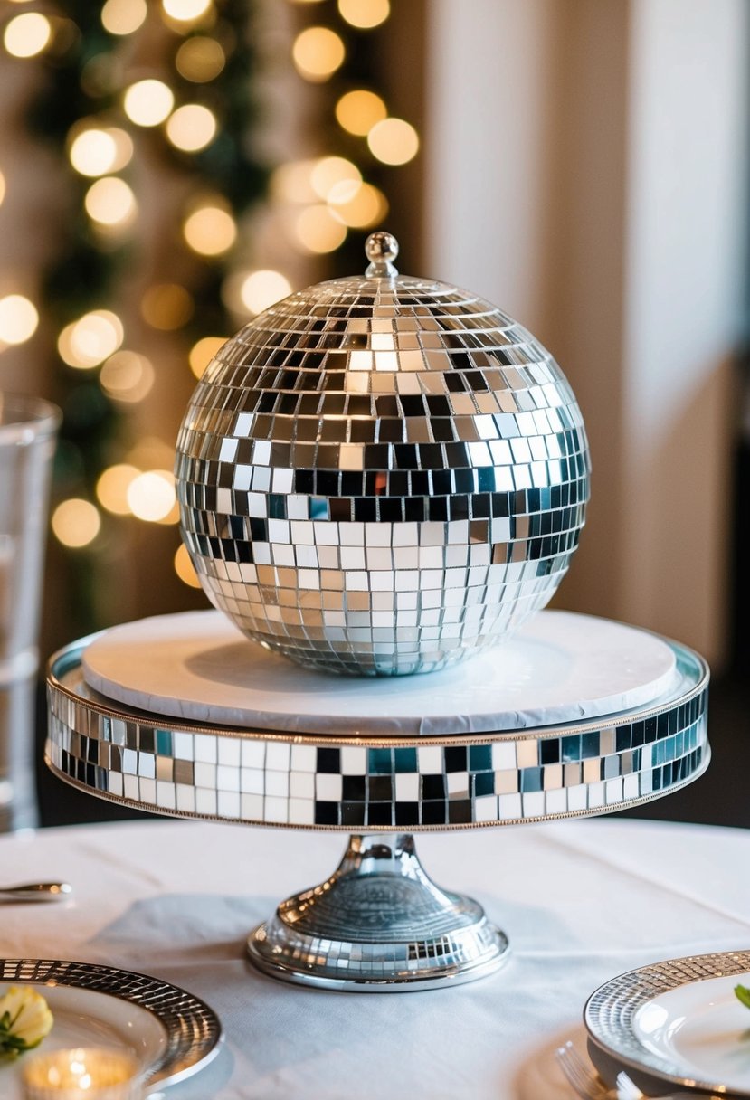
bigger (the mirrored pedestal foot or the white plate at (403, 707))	The white plate
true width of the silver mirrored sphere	197 millimetres
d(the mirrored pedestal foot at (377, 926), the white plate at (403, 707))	137 millimetres
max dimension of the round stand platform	297 millimetres
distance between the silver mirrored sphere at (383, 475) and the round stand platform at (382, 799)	152 millimetres
